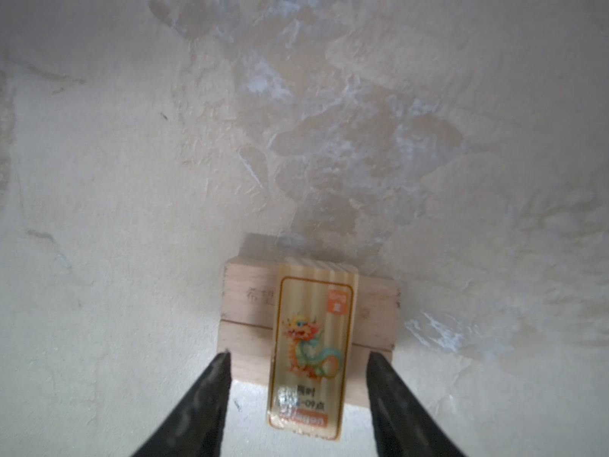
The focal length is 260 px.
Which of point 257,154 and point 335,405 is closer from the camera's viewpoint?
point 335,405

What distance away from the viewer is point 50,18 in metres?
0.13

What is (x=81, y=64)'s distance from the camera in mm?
128

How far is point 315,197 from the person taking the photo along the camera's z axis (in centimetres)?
11.9

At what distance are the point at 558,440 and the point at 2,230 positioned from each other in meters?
0.29

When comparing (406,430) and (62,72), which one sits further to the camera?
(62,72)

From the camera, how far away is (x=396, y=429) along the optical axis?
0.07 metres

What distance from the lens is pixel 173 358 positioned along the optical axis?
0.13 m

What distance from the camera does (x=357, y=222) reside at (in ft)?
0.39

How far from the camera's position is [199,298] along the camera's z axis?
0.427 feet

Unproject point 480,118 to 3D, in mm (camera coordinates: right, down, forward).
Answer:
(74, -43, 109)

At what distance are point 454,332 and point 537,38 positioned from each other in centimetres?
11.9

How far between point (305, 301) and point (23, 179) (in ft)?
0.55

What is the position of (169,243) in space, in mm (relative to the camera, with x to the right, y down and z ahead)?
(-69, 7, 130)

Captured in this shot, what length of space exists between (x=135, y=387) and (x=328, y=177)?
0.15 m

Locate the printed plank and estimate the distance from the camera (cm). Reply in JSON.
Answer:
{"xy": [310, 347], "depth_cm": 9.6}

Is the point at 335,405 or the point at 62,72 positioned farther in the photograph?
the point at 62,72

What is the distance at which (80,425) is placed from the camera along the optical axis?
0.14m
